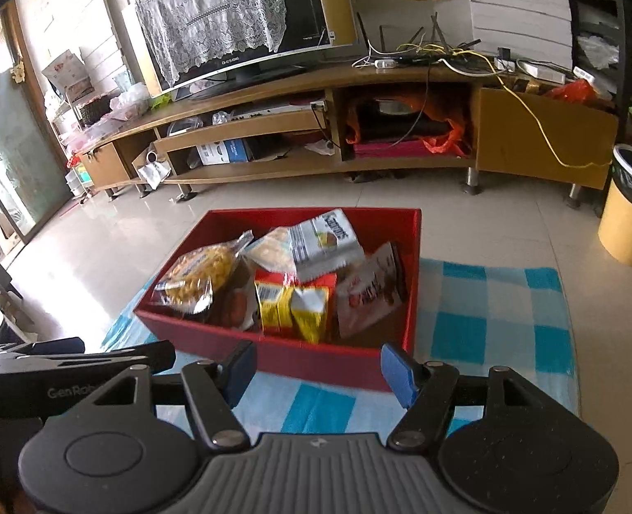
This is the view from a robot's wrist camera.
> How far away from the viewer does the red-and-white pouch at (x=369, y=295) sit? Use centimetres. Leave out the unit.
26.0
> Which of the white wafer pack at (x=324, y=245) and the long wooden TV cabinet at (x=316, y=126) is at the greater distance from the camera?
long wooden TV cabinet
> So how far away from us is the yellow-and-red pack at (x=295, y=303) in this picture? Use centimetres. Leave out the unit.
24.5
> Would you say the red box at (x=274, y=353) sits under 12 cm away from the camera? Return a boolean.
False
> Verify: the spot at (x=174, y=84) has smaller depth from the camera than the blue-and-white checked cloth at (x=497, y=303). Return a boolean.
False
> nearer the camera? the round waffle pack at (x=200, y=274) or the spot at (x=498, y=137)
round waffle pack at (x=200, y=274)
